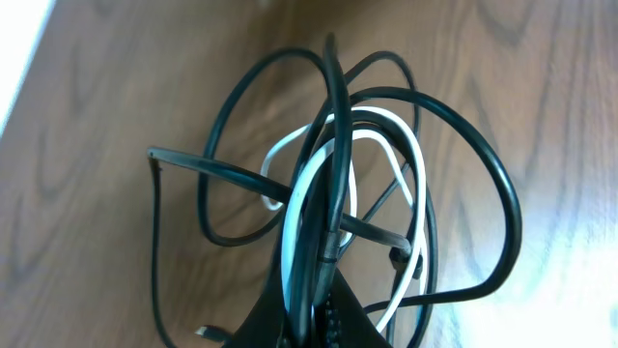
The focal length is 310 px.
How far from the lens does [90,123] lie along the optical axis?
360mm

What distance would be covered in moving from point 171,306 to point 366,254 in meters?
0.188

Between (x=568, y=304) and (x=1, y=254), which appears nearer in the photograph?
(x=568, y=304)

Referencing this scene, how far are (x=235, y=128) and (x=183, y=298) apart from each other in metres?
0.171

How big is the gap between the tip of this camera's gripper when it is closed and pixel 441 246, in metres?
0.199

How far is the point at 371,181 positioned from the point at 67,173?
1.105 ft

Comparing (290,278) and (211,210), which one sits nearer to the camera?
(290,278)

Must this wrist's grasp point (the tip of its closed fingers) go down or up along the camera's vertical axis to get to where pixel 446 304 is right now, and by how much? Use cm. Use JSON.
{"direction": "down", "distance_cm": 7.0}

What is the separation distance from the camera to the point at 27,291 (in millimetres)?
325

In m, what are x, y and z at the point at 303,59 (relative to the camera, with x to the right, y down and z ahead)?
(-0.008, -0.119, 0.325)

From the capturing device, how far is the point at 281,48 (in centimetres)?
33.3

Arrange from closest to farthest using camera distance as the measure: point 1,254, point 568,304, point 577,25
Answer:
point 568,304 < point 577,25 < point 1,254

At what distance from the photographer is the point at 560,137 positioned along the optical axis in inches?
10.25

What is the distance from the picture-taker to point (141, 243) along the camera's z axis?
0.313 metres

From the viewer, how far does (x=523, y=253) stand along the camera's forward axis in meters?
0.246

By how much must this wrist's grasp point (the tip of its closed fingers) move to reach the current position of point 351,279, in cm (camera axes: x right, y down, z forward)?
(3.5, 5.6, 17.1)

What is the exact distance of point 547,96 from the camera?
27.0 centimetres

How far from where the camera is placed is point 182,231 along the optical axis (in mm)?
307

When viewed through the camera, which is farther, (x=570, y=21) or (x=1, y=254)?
(x=1, y=254)

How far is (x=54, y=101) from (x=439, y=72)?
0.443 meters

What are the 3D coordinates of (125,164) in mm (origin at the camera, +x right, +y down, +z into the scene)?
(-202, -10, 338)

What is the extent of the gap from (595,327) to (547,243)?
0.209 ft

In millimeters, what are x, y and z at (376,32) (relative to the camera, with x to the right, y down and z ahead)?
(66, -143, 316)

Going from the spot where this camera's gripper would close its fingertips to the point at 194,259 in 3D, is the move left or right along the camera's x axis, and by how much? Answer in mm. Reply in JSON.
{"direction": "left", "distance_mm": 110}

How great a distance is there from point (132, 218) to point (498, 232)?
343mm

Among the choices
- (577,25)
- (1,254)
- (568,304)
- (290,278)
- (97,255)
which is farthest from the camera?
(1,254)

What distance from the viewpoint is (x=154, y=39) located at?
37.0 centimetres
